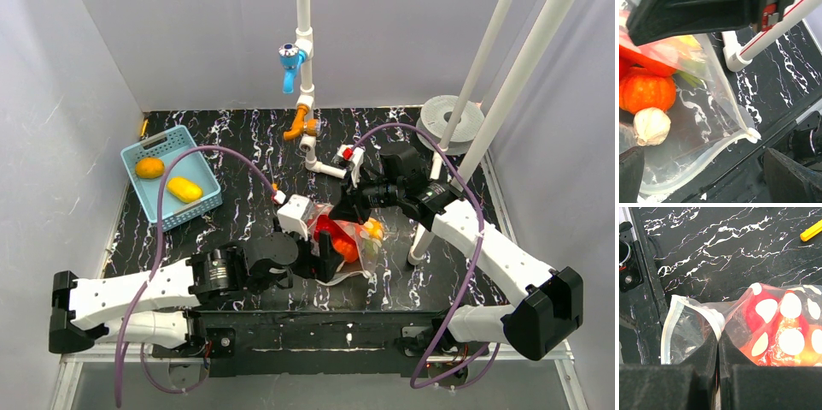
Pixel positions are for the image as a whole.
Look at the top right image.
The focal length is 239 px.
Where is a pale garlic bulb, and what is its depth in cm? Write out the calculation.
Pixel: (652, 125)
Endpoints: (652, 107), (652, 145)
Span in the image = 145 − 107 = 38 px
Physical span ≈ 4.8 cm
Depth = focal length × physical span ÷ span in the image = 239 × 4.8 ÷ 38 = 30.2 cm
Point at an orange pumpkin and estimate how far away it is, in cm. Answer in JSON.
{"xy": [645, 91], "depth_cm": 29.4}
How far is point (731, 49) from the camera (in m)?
0.427
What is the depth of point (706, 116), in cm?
41.6
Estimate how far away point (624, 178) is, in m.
0.118
